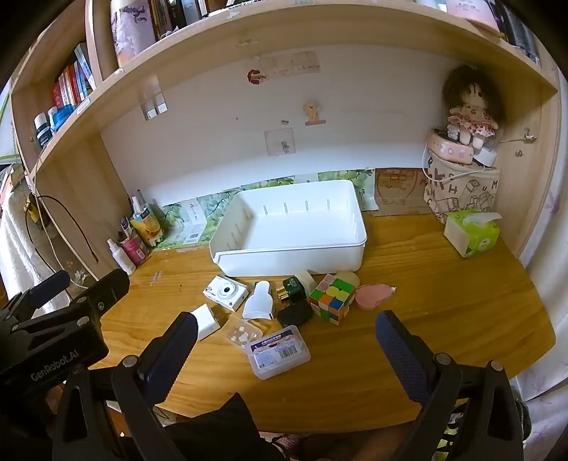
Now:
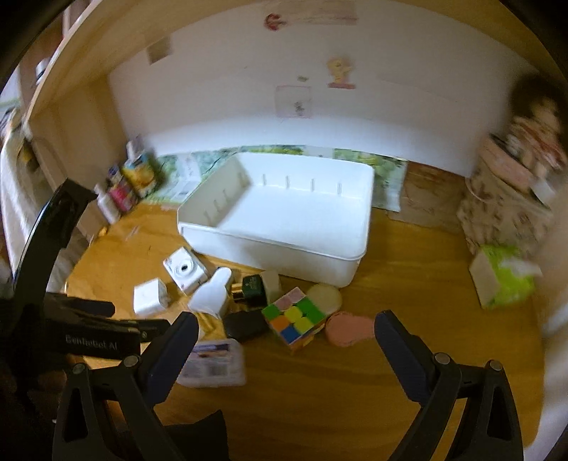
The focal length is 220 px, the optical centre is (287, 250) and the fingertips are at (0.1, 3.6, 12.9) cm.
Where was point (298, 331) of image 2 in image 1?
[340, 300]
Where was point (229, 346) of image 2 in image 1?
[292, 330]
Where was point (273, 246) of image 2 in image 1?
[299, 251]
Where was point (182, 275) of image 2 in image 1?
[226, 295]
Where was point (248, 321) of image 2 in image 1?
[297, 311]
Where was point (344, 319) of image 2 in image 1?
[366, 289]
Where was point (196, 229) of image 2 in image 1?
[233, 254]
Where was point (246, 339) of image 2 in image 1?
[299, 325]
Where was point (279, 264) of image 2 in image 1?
[304, 266]
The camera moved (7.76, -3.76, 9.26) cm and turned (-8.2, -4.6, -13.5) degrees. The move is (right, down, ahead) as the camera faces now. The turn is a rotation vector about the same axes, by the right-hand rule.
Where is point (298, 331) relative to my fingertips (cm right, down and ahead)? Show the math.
Match in image 1: (340, 300)
Lens distortion: small
Corrected for the turn = (340, 300) rotated by (8.2, 4.6, 13.5) degrees = (348, 282)
Parallax in x = 348 − 298 = 50 px
Pixels from centre = 348 − 287 = 61 px
Depth = (focal length × move right − pixels from centre × move ahead) / parallax = (220 × 7.76 − 61 × 9.26) / 50 = (1707.2 − 564.86) / 50 = 1142.34 / 50 = 22.8 cm
Right of the camera ≈ 1.2 cm
Down from the camera ≈ 8.9 cm
Offset = (right, down, depth) − fingertips = (1.2, 8.9, 22.8) − (0.1, 3.6, 12.9) = (1.1, 5.3, 9.9) cm
Between the fingers? no
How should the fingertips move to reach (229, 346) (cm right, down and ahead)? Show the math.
Match in image 1: (292, 330)
Lens distortion: small
Corrected for the turn = (292, 330) rotated by (8.2, 4.6, 13.5) degrees = (295, 297)
Parallax in x = 295 − 229 = 66 px
Pixels from centre = 295 − 287 = 8 px
Depth = (focal length × move right − pixels from centre × move ahead) / parallax = (220 × 7.76 − 8 × 9.26) / 66 = (1707.2 − 74.08) / 66 = 1633.12 / 66 = 24.7 cm
Right of the camera ≈ -7.2 cm
Down from the camera ≈ 11.9 cm
Offset = (right, down, depth) − fingertips = (-7.2, 11.9, 24.7) − (0.1, 3.6, 12.9) = (-7.3, 8.3, 11.8) cm
Between the fingers? no
